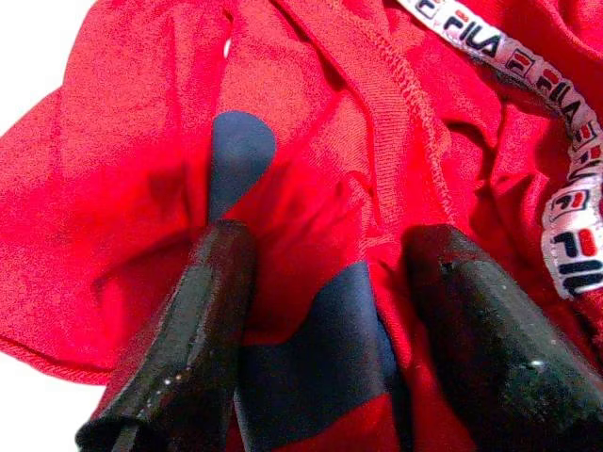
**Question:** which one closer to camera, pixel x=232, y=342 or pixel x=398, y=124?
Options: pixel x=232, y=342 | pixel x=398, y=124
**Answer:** pixel x=232, y=342

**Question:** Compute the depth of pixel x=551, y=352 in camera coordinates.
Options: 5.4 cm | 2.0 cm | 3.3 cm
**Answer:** 5.4 cm

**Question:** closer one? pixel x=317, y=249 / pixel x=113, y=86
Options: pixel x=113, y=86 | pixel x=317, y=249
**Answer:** pixel x=317, y=249

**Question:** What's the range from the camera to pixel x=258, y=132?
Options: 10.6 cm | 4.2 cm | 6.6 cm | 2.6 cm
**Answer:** 10.6 cm

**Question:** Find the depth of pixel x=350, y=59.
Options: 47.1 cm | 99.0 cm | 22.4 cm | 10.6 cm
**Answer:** 10.6 cm

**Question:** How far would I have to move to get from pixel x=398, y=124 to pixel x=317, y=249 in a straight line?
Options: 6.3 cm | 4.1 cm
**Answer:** 4.1 cm

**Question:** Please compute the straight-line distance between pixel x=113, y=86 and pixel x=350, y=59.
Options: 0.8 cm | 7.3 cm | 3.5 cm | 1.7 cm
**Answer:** 7.3 cm

